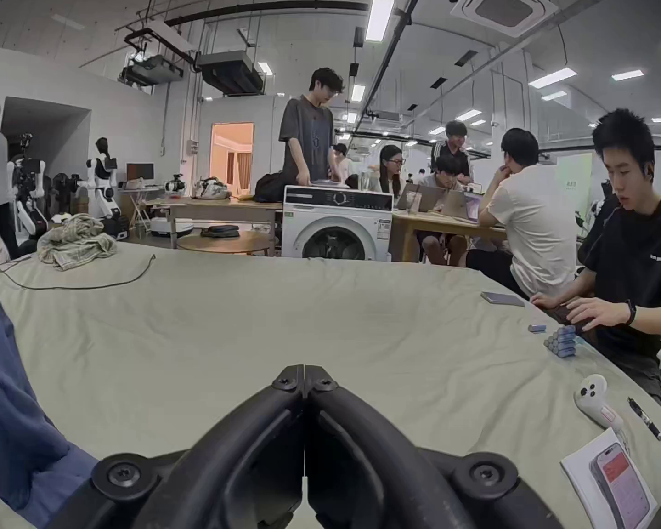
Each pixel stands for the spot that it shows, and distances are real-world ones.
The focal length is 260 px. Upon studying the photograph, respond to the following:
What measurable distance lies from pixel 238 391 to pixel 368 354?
22.9 centimetres

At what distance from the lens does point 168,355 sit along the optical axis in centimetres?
35.5

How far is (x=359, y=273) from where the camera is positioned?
888mm

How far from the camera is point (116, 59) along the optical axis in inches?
123.52

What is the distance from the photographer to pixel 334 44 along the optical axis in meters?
5.524

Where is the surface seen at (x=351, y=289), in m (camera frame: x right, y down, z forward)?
(0.060, 0.071, 0.733)

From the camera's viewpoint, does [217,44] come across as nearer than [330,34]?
Yes

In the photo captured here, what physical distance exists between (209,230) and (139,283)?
1.469 meters

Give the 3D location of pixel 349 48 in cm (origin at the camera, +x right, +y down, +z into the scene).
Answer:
(71.1, -598.5, 566.6)

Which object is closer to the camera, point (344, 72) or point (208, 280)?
point (208, 280)

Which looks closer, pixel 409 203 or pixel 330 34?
pixel 409 203

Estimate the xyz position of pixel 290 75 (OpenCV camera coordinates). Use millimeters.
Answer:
(-1040, -5460, 6176)

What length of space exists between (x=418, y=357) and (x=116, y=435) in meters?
0.476

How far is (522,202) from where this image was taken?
999mm

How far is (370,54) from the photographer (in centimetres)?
586.1

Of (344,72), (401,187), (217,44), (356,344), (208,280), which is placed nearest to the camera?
(356,344)

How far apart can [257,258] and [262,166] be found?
560.0cm

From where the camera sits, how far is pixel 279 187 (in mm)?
1534

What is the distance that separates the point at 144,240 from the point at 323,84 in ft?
10.600

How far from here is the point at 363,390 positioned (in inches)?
13.93

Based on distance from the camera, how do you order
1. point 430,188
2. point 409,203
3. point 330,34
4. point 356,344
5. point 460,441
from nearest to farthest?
point 460,441
point 356,344
point 409,203
point 430,188
point 330,34

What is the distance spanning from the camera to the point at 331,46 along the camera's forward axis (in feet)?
18.297

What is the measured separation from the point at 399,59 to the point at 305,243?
769.8cm
